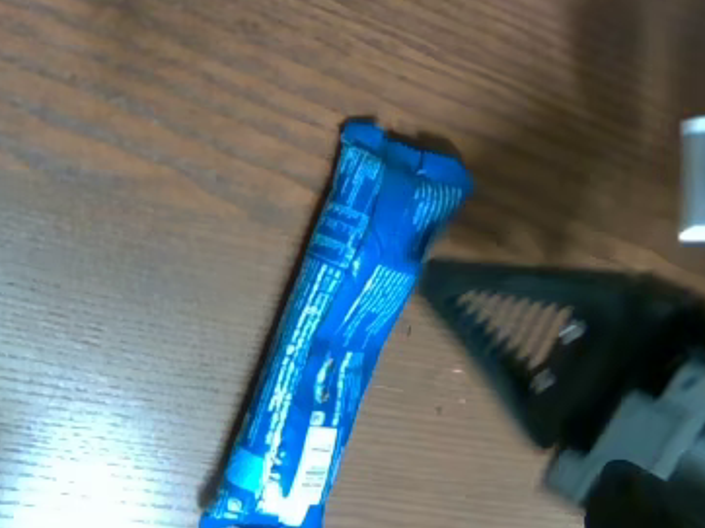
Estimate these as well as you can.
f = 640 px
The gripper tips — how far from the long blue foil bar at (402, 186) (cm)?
20.0 centimetres
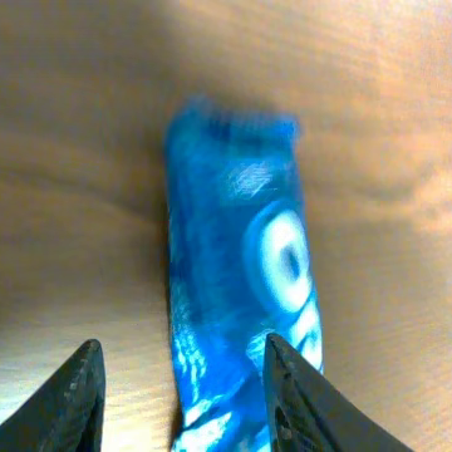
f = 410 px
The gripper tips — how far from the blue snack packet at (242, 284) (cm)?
5.1 centimetres
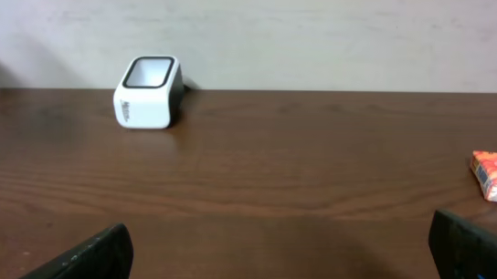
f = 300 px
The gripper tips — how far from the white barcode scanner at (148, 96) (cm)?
41.6 centimetres
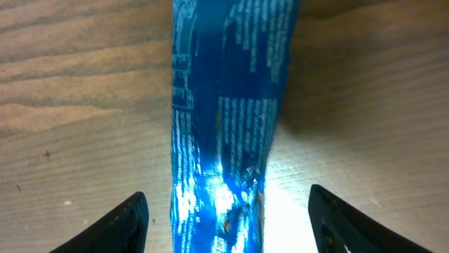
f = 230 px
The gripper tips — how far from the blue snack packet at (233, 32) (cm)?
7.0 centimetres
